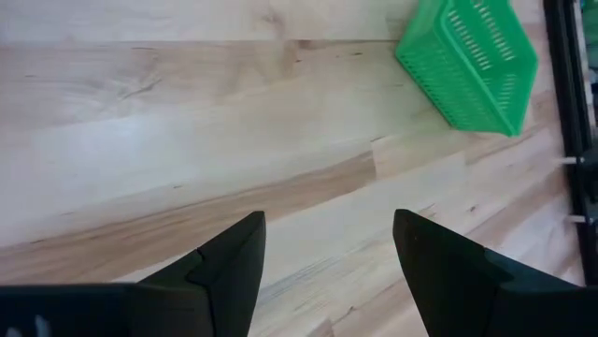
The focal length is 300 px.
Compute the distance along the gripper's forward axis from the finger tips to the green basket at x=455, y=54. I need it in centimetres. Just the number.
18.3

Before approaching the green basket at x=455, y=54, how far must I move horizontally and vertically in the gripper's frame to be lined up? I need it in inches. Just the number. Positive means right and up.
[+4.8, +2.4]

